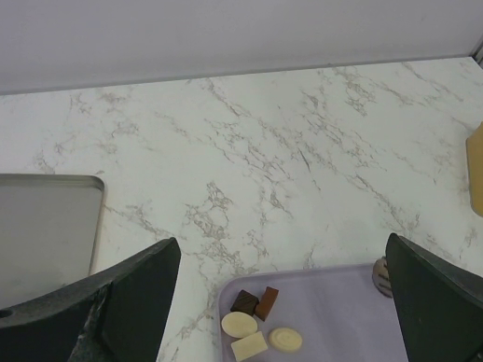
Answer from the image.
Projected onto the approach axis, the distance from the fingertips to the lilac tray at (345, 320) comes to nine centimetres.
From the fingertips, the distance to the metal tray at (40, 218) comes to forty-two centimetres.
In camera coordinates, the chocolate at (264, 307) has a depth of forty-two centimetres.
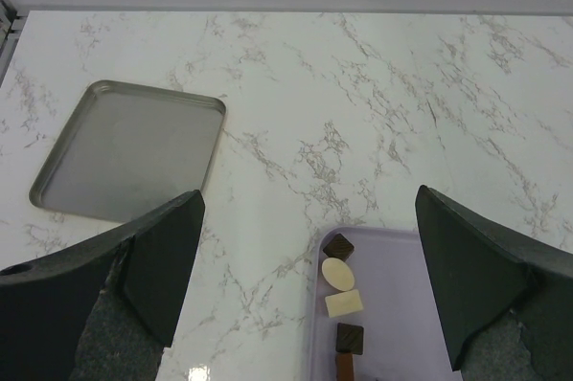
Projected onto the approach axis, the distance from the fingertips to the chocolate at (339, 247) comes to ten centimetres.
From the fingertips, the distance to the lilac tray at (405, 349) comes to thirty-one centimetres.
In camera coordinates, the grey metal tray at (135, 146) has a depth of forty-seven centimetres.
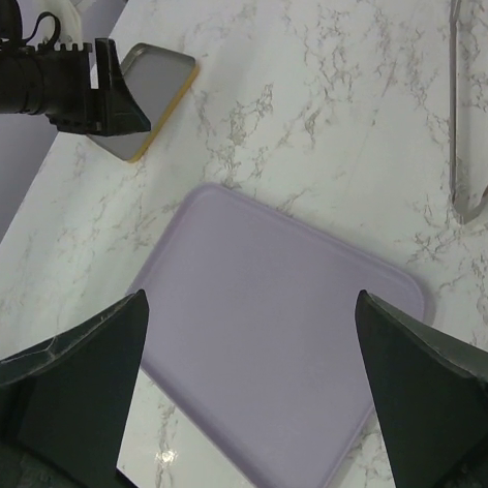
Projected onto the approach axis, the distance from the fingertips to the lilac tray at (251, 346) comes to ten centimetres.
